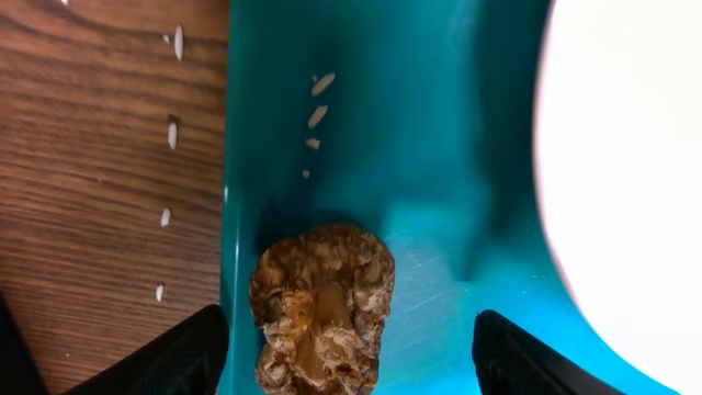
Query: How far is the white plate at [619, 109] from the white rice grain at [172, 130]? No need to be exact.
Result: It's about 11 cm.
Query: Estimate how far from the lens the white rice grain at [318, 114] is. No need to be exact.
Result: Maybe 9 cm.
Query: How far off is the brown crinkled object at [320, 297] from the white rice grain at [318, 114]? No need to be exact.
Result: 5 cm or so.
